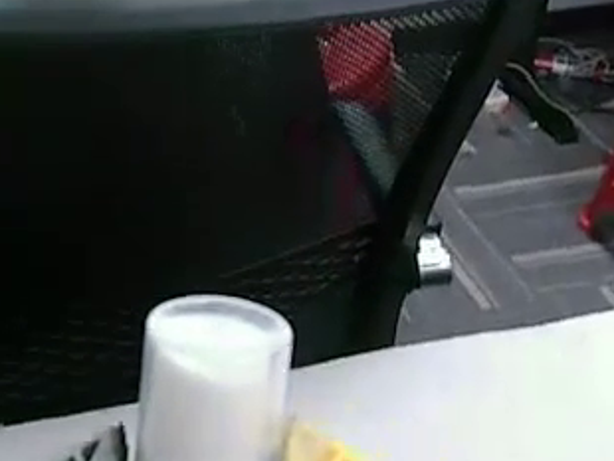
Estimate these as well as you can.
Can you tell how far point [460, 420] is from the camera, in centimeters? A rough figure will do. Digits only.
44
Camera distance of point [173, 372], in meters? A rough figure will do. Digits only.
0.11
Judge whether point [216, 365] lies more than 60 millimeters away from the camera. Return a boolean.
True
